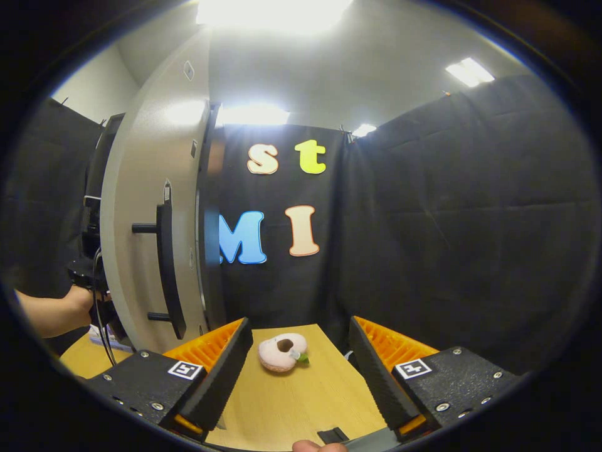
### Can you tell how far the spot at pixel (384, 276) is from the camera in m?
0.822

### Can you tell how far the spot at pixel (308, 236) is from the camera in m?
1.063

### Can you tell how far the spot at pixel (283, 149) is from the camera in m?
1.158

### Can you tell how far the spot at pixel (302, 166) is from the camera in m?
1.155

